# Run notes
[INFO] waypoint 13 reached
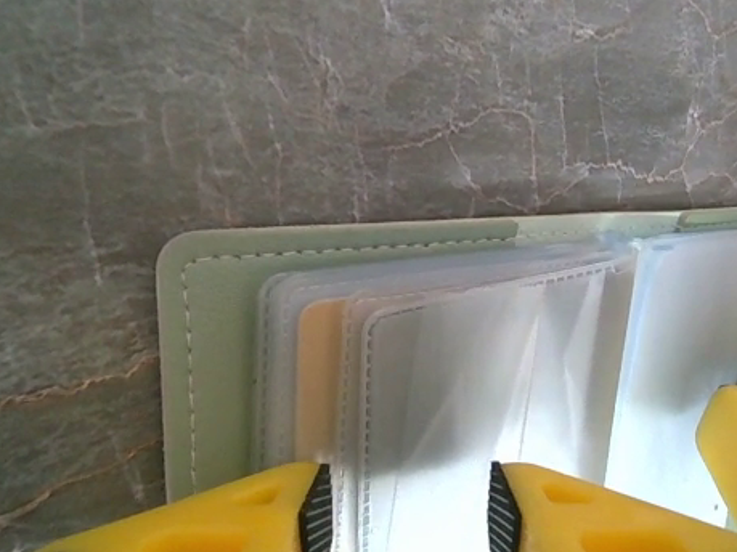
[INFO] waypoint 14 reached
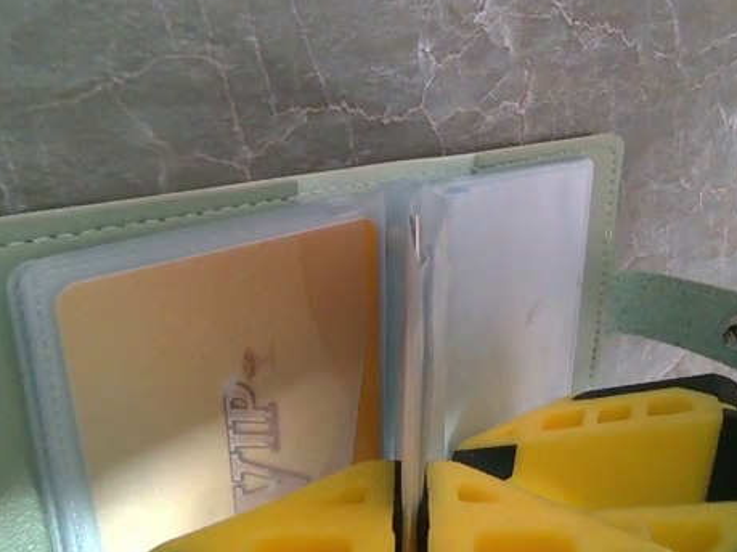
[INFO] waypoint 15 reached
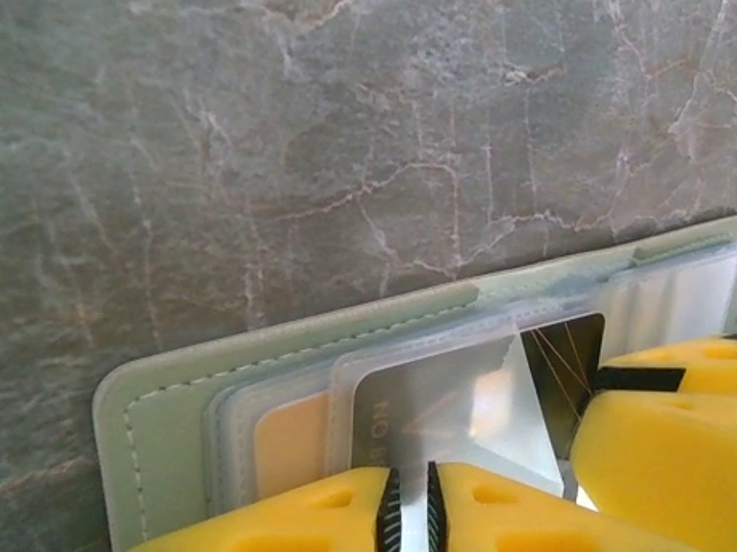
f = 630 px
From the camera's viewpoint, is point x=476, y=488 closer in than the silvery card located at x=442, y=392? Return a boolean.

true

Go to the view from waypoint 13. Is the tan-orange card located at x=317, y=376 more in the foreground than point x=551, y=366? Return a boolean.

true

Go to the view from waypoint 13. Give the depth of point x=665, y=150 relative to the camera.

12.4 centimetres

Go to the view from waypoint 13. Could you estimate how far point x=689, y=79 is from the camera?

12.1 centimetres

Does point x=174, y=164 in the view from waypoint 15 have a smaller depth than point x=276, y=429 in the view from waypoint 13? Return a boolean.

true

